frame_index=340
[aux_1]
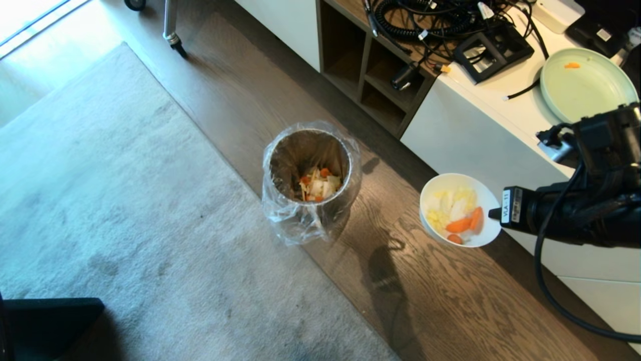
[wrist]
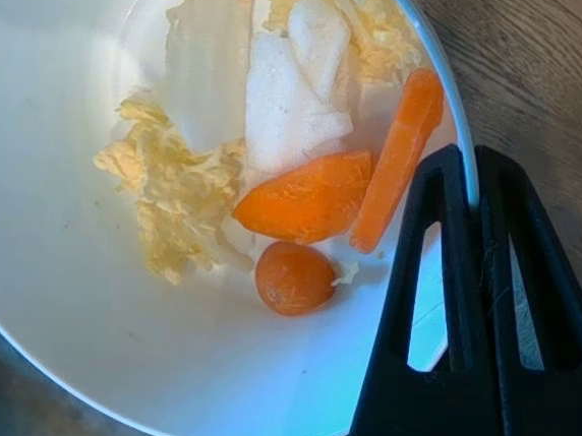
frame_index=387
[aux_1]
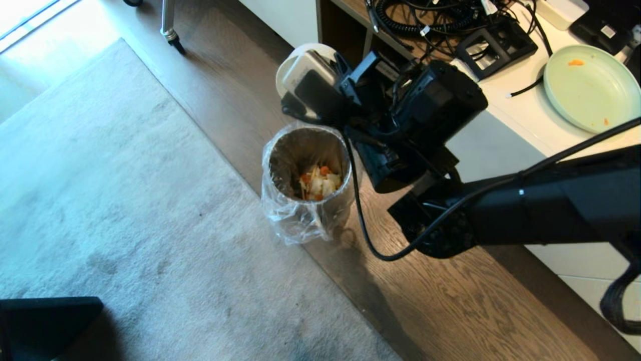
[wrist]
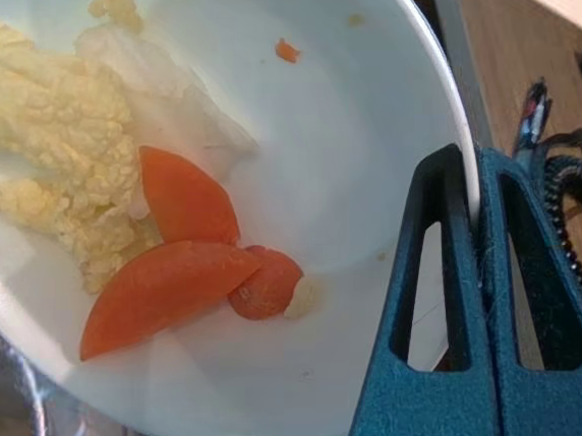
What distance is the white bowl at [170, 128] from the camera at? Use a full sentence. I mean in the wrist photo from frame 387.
Measured from the camera, the white bowl at [170, 128] is 17.0 cm away.
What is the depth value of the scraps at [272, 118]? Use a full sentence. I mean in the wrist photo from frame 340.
The distance between the lens and the scraps at [272, 118] is 15.7 cm.
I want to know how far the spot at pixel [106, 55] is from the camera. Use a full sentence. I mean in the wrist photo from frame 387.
Looking through the camera, the spot at pixel [106, 55] is about 16.6 cm away.
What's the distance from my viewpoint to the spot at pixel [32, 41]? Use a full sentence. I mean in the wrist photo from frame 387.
In camera coordinates, the spot at pixel [32, 41] has a depth of 16.2 cm.
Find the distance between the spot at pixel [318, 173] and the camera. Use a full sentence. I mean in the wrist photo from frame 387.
The estimated depth of the spot at pixel [318, 173] from the camera is 16.5 cm.
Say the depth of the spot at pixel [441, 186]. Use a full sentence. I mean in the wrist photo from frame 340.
The estimated depth of the spot at pixel [441, 186] from the camera is 11.6 cm.
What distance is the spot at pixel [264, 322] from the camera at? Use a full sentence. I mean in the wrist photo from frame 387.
The distance between the lens and the spot at pixel [264, 322] is 17.2 cm.
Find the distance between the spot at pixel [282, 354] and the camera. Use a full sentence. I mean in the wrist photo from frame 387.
The depth of the spot at pixel [282, 354] is 16.4 cm.
